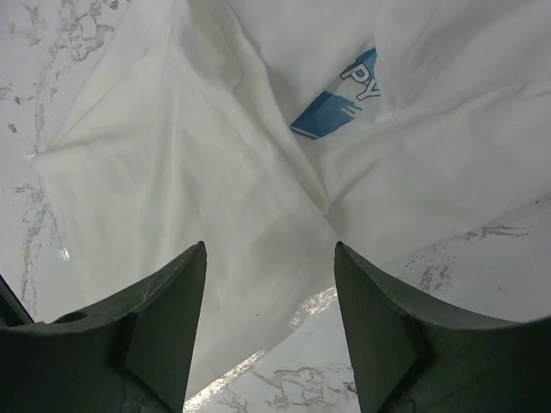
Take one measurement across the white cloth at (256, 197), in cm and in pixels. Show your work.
Real size ≈ 29.3 cm
Edge pixels: (49, 197), (533, 197)
Size in pixels = 533 - 49 = 484 px
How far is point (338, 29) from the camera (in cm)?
17.1
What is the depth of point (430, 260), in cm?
17.6
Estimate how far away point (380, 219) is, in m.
0.182
